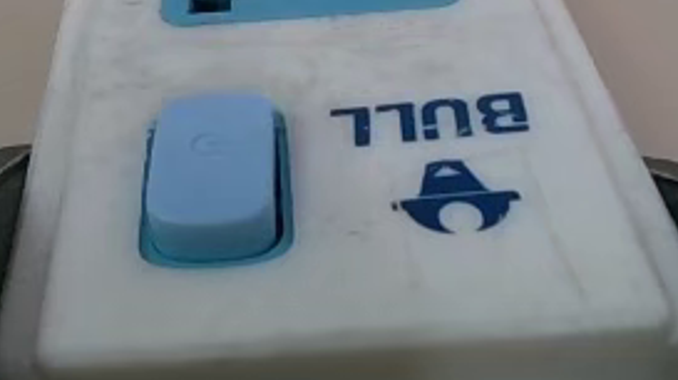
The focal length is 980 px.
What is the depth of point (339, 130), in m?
0.089
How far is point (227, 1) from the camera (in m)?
0.117
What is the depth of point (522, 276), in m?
0.074
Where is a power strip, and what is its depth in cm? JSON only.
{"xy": [351, 264], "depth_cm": 7.6}
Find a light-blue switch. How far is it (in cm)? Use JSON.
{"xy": [214, 140], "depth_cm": 8.4}
